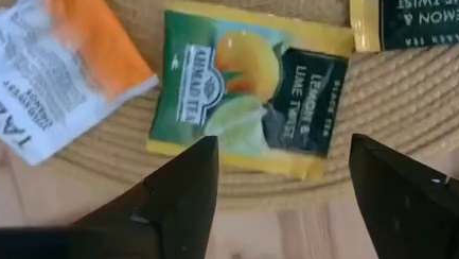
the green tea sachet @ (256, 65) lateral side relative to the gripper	Left
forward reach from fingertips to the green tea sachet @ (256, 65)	1.6 inches
